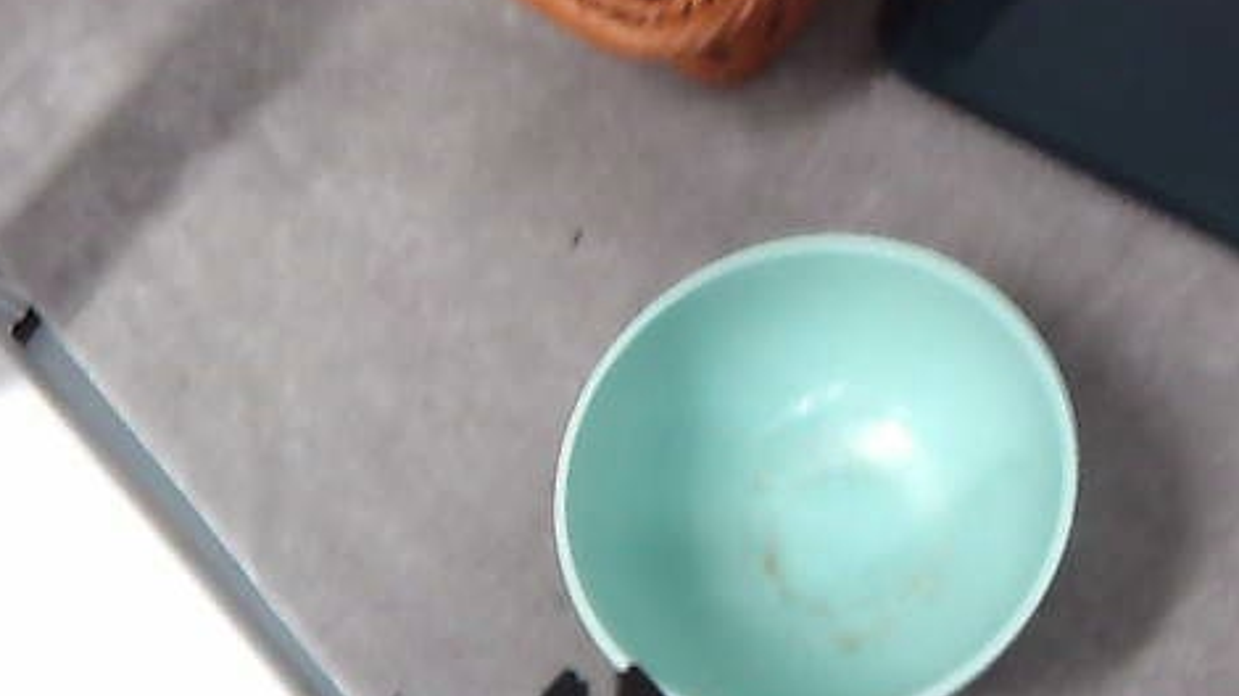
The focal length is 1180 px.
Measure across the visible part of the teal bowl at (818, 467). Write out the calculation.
True size ≈ 12.0 cm
Edges: (557, 486), (1074, 486)
Size in pixels = 1074 - 557 = 517 px
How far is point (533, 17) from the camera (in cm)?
43.7
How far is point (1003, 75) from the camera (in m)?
0.349
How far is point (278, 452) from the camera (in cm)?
40.4
